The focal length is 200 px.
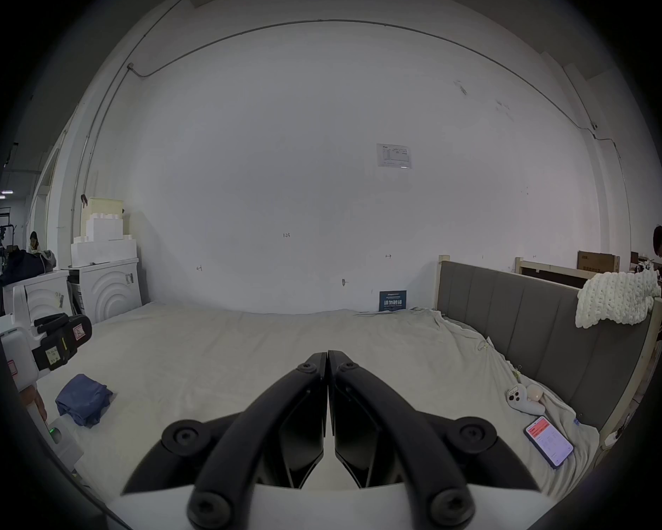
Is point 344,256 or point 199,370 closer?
point 199,370

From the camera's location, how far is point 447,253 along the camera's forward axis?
1190mm

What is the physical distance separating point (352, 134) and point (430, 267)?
0.99m

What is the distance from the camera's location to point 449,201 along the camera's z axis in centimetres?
115.1

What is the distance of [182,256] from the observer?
1190 mm

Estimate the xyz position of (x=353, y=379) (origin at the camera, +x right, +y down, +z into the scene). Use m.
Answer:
(0.009, 0.048, 0.075)

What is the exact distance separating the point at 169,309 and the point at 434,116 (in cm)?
230.4

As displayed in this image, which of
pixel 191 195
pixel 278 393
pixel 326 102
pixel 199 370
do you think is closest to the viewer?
pixel 278 393

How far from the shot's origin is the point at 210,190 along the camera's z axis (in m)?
1.14

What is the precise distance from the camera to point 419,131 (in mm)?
1096

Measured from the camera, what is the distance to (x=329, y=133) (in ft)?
3.62

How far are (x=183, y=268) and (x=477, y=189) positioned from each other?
87.11 inches

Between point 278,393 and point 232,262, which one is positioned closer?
point 278,393

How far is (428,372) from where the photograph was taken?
52.8 cm

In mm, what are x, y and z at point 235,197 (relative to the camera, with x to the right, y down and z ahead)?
(-611, -431, 1149)

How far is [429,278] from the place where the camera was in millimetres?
1207

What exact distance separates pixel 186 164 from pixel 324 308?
1.45 metres

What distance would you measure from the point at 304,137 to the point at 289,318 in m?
1.11

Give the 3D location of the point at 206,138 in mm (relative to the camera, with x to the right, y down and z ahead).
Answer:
(-913, -927, 1090)

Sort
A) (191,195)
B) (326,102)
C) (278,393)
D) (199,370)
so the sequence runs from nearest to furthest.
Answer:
(278,393) → (199,370) → (326,102) → (191,195)

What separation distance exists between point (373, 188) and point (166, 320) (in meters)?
1.45

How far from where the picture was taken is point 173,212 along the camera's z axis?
3.783 ft

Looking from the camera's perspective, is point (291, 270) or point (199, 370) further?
point (291, 270)
